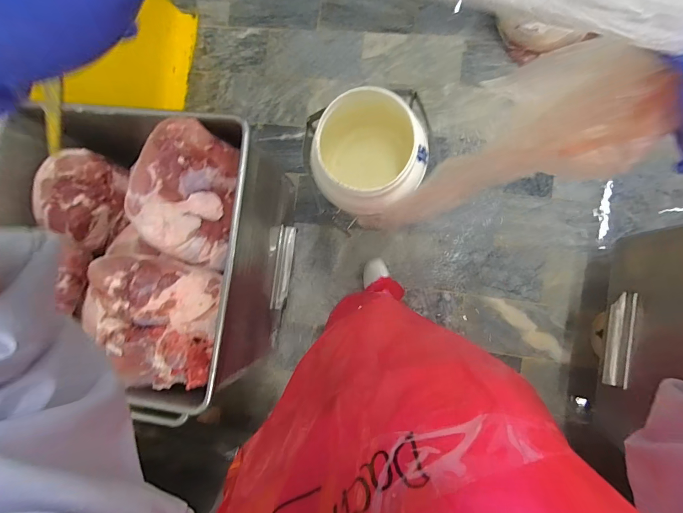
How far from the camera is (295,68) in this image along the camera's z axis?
146.7 cm

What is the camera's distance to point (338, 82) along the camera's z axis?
1.463 metres

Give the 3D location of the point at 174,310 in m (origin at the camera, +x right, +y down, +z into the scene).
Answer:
(-0.362, 0.117, 0.759)

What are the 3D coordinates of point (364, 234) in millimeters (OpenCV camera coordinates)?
(95, -90, 1383)

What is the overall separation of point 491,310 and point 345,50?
50.04 inches

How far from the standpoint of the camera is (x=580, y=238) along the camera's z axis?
1291mm

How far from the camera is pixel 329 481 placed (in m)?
0.194

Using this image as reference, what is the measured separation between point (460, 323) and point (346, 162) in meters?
0.821

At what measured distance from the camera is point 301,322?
4.723 feet

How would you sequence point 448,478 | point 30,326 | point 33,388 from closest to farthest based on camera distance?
1. point 448,478
2. point 30,326
3. point 33,388

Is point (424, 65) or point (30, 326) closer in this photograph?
point (30, 326)

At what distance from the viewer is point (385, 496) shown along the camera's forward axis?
167 millimetres

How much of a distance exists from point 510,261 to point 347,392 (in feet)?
4.039

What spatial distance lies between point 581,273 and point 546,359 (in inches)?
13.71

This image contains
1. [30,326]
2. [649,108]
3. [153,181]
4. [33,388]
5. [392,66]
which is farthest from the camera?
[392,66]

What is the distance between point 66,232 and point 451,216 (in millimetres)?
1229

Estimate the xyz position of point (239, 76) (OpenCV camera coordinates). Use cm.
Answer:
(-44.5, -78.8, 151.8)

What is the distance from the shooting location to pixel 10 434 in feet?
0.618

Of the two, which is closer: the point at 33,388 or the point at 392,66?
the point at 33,388

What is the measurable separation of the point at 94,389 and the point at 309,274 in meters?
1.187

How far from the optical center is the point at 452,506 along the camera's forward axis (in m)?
0.150

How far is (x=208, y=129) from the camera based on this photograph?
81.4 centimetres

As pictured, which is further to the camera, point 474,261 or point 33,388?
point 474,261
